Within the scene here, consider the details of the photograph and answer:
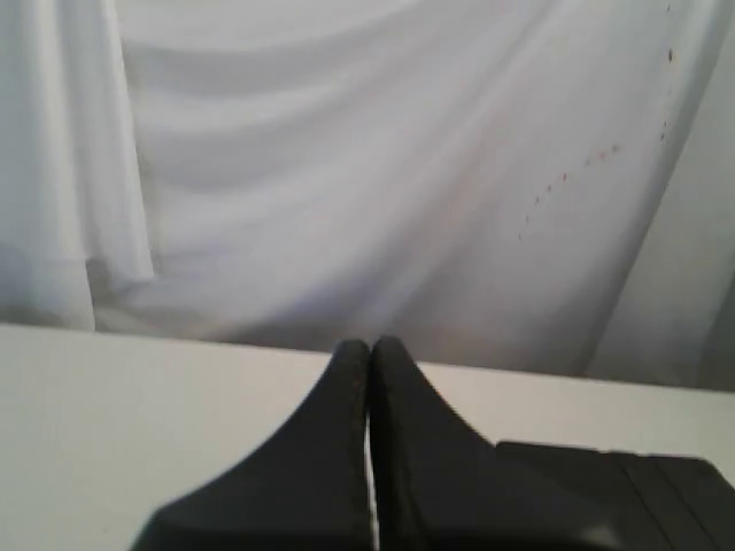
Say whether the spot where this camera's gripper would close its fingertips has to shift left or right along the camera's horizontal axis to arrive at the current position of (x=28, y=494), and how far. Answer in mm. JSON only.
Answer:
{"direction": "left", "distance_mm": 284}

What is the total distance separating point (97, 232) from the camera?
807 mm

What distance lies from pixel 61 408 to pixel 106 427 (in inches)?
2.28

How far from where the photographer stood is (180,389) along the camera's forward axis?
2.087ft

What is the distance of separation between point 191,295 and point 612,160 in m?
0.664

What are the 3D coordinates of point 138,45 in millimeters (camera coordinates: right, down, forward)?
(-292, -263, 734)

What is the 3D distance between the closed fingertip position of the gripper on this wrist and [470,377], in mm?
642

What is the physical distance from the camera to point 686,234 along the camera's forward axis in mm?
845

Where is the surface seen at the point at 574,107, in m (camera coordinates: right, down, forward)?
(0.295, -0.201, 0.802)

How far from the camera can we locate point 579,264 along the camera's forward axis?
89.4cm

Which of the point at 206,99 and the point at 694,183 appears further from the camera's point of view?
the point at 694,183

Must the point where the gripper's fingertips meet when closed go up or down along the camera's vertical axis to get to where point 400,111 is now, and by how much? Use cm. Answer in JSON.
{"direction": "up", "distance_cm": 22.5}

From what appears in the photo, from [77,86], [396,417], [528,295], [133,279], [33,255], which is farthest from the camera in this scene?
[528,295]

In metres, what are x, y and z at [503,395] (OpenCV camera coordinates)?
(0.171, 0.180, 0.702)

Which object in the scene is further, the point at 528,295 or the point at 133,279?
the point at 528,295

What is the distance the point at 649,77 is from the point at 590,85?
3.16 inches

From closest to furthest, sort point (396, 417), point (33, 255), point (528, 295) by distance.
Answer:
point (396, 417) → point (33, 255) → point (528, 295)

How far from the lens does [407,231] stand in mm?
855

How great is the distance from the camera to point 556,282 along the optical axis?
0.905 meters

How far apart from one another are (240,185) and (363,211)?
0.182 metres

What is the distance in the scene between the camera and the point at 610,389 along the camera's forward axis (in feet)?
2.447

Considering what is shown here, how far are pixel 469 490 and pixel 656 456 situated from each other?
0.576 metres

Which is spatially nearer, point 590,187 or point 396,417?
point 396,417

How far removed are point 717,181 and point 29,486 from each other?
89.7 centimetres

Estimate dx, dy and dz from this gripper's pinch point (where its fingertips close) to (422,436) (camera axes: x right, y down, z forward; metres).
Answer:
(0.006, -0.006, -0.042)

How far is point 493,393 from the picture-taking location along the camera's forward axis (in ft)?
2.312

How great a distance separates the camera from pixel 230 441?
22.25 inches
